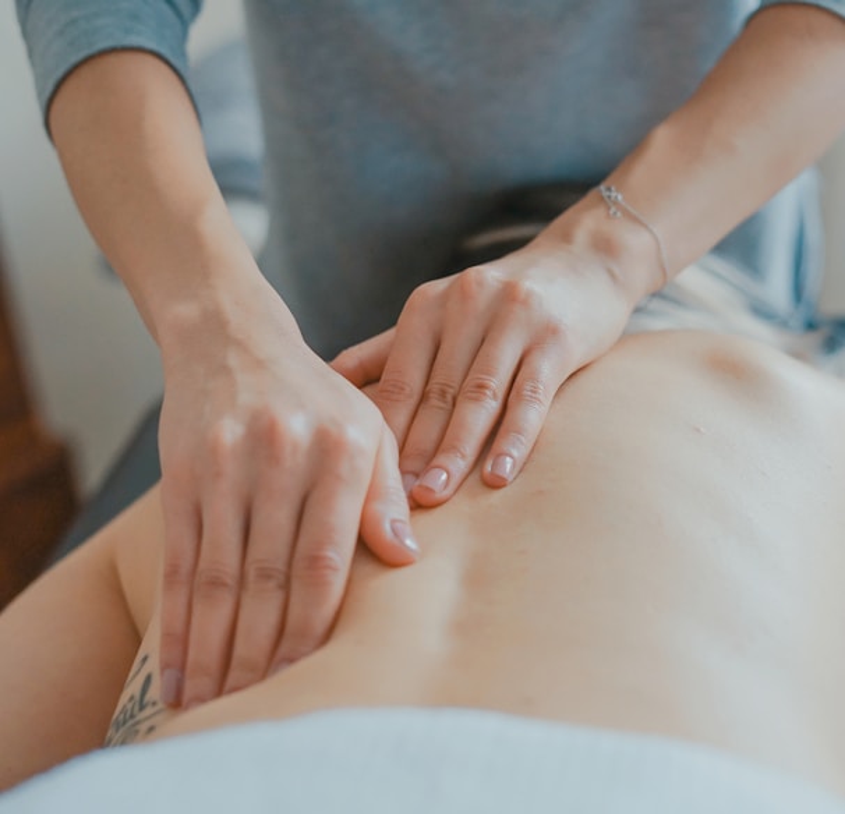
Depth reading at the silver chain bracelet?
Answer: 0.757 meters
In terms of depth, which comes first from the camera: point column 174, row 158 or point column 353, row 551?
Answer: Point column 353, row 551
Camera distance of point column 135, row 574?
Answer: 0.698 meters
distance from camera to point column 134, row 105?
Answer: 0.747 meters
How far are point column 134, row 105 and the silver chain bracelet at column 626, row 206 from each other?
Answer: 0.226 meters
